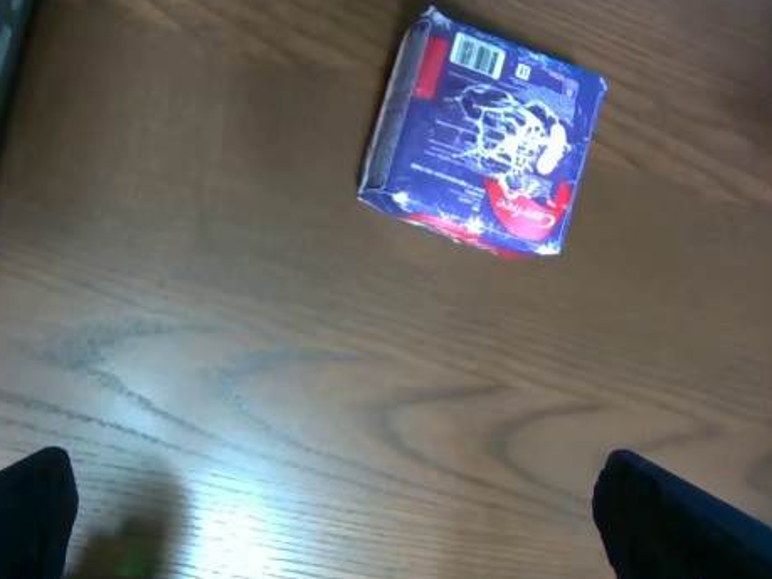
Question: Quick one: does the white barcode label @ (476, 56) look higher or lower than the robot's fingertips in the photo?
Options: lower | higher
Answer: higher

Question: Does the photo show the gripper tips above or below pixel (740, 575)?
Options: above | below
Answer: above

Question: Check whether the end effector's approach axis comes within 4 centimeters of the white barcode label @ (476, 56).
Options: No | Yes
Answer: No

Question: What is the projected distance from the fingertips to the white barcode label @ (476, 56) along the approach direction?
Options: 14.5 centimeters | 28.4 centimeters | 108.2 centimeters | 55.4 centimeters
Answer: 28.4 centimeters

